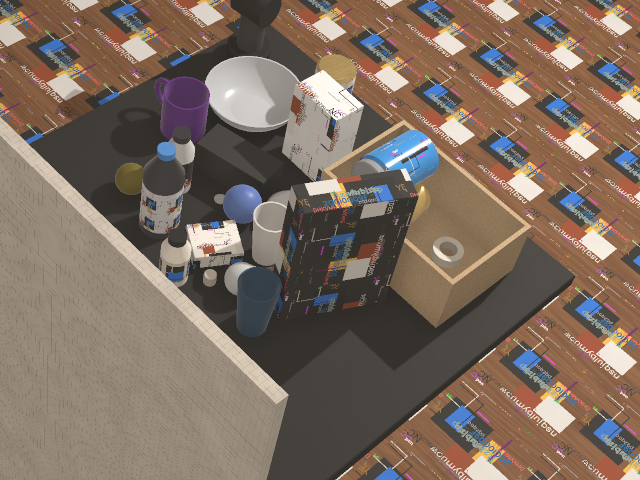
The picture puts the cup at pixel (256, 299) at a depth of 7.0 feet.
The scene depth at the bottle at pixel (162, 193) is 7.0 feet.
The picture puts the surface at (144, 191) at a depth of 7.0 feet.
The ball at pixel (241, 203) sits 7.3 feet from the camera.
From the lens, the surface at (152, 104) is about 7.9 feet away.
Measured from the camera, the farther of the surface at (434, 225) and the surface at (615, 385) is the surface at (615, 385).
